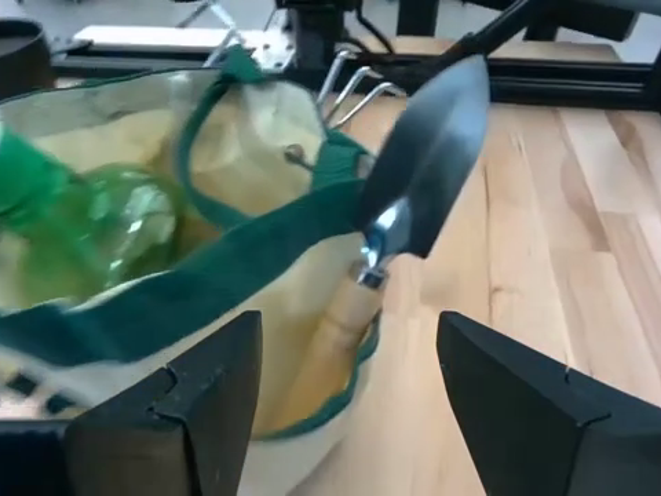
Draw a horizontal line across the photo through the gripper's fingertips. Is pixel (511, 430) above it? no
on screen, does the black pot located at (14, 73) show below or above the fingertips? above
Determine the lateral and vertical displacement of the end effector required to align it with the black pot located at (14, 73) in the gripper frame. left by 10.2 inches, then up by 2.7 inches
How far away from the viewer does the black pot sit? roughly 14.4 inches
